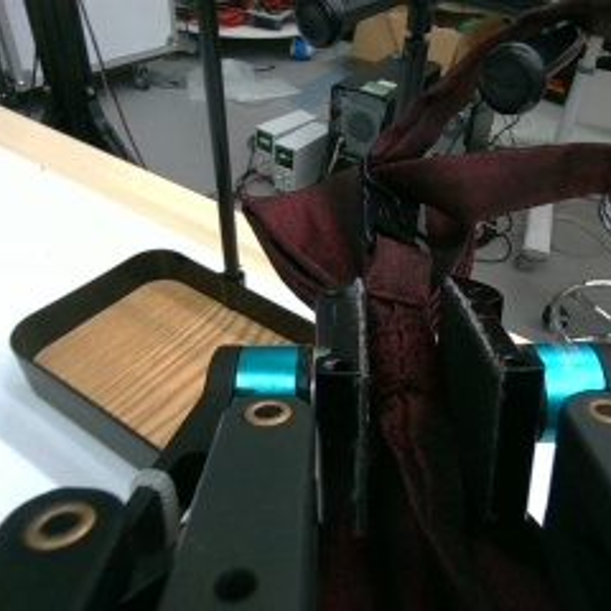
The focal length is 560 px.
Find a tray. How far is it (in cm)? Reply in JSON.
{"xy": [115, 347], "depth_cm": 27.8}
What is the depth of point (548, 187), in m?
0.136
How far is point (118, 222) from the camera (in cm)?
37.9
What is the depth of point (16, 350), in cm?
24.7
